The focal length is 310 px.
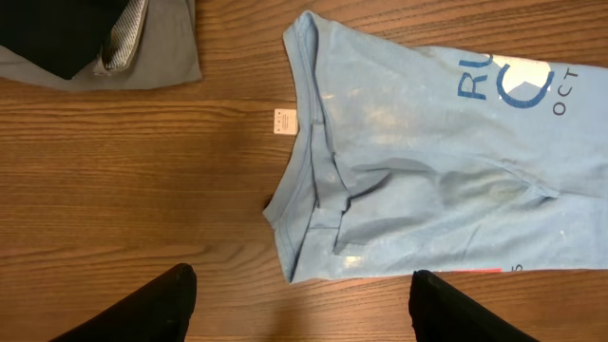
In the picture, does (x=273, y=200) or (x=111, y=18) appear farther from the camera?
(x=273, y=200)

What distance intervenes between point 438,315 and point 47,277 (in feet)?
1.457

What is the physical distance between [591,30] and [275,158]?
13.94 inches

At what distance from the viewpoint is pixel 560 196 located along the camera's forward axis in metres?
0.351

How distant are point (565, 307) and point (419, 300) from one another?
433 millimetres

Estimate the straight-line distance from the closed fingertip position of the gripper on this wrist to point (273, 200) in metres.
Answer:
0.251

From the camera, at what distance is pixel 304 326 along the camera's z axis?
0.376 metres

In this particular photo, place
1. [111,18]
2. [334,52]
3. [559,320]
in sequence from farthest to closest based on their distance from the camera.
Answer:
[559,320]
[334,52]
[111,18]

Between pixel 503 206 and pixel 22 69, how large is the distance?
476mm

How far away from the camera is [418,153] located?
13.31 inches

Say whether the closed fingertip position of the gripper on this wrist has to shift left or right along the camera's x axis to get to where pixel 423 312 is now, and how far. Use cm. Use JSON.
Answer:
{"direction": "right", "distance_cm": 3.4}

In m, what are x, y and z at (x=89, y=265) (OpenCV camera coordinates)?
(-0.250, 0.109, 0.354)

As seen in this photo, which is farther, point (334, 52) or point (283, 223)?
point (283, 223)

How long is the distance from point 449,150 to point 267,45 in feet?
0.738

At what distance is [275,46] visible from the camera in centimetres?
31.2

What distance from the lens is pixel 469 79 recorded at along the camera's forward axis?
0.323 meters

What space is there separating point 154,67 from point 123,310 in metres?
0.260

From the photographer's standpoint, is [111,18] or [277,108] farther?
[277,108]

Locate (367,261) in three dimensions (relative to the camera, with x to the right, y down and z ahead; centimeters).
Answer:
(7.2, 10.4, 35.8)

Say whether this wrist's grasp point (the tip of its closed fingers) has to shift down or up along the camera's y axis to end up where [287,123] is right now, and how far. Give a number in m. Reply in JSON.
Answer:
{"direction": "up", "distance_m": 0.085}

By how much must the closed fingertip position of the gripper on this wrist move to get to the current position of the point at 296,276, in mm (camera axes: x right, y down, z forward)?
(-9, 86, 256)

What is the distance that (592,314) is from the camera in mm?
382

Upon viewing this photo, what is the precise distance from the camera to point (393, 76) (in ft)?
1.054

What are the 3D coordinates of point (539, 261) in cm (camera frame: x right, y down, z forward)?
(28.0, 10.8, 36.6)

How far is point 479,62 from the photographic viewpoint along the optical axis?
320 millimetres

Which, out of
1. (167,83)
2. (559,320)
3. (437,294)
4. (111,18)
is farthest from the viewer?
(559,320)

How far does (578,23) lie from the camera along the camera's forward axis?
0.315 meters
